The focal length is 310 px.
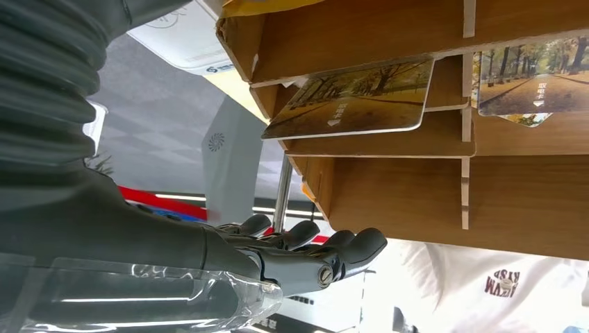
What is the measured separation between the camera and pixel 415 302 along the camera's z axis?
708 millimetres

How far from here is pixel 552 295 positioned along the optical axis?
2.170ft

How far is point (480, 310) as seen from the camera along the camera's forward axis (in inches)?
26.69

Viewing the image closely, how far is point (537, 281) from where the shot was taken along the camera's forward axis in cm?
66.7

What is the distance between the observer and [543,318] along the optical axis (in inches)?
25.98

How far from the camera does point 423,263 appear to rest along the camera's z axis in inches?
27.84

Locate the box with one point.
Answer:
(390, 186)
